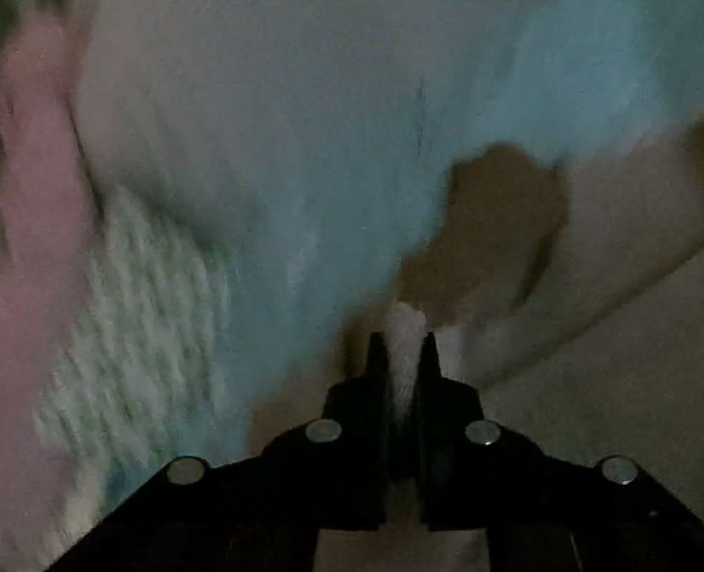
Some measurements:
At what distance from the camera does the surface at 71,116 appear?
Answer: The depth is 20.8 inches.
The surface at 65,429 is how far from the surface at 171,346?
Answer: Best guess: 7.8 inches.
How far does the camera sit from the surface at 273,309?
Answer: The depth is 19.1 inches.
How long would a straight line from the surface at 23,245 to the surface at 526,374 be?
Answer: They're about 23.7 inches apart.
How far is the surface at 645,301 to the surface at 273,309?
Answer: approx 15.1 inches
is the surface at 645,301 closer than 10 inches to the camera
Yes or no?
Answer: yes
